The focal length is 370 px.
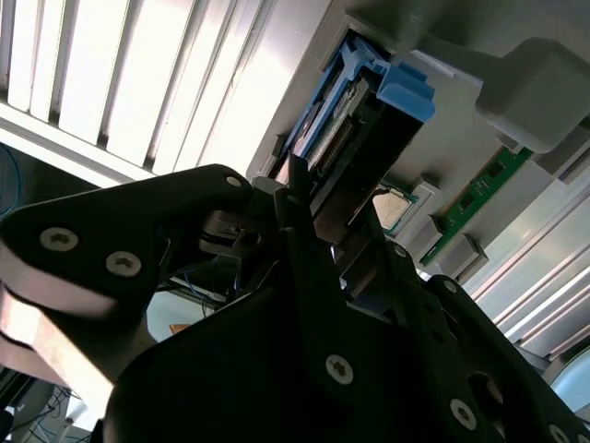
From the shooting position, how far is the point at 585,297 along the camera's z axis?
0.333 m

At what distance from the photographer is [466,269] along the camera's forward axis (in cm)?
29.5

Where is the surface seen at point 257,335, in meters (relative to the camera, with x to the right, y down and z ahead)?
(-0.007, 0.023, 0.073)

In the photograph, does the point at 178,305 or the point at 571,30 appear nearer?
the point at 571,30

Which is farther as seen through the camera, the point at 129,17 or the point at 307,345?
the point at 129,17

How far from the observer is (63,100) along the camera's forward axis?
11.07 inches

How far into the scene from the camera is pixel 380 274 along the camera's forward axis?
11.6 cm

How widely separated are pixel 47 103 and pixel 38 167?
1190 mm

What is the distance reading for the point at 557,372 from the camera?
13.41 inches

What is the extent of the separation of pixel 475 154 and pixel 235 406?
0.263 m

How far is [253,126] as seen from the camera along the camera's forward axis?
0.909 feet

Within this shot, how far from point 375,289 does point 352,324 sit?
0.136 feet

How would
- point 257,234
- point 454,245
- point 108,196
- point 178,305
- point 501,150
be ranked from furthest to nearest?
point 178,305 > point 454,245 > point 501,150 > point 257,234 > point 108,196

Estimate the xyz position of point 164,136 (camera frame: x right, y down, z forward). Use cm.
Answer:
(-10.2, -6.6, 28.7)

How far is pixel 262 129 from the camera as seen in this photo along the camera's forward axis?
278 millimetres

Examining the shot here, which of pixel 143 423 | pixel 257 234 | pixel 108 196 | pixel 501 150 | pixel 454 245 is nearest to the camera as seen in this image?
pixel 143 423

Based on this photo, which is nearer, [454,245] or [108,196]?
[108,196]

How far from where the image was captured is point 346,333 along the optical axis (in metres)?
0.073

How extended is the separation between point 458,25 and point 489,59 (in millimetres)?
114

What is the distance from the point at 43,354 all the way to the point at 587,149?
0.304 metres

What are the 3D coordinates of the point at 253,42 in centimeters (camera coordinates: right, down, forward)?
(-2.7, -12.0, 24.6)

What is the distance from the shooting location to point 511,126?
0.122 m

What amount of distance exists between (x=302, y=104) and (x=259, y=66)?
4.0 centimetres
